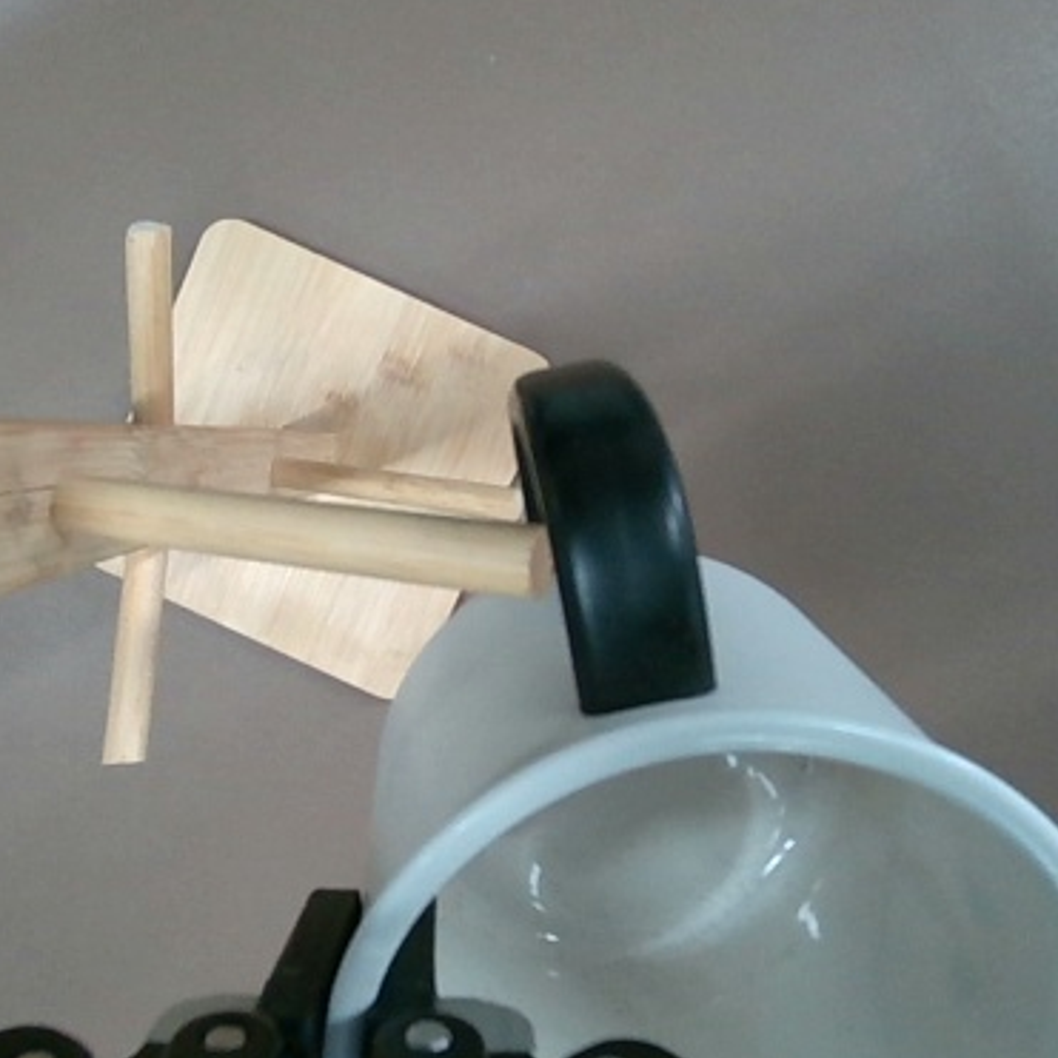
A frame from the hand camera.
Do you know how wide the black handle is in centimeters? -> 1.7
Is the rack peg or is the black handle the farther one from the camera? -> rack peg
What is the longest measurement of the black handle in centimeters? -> 4.3
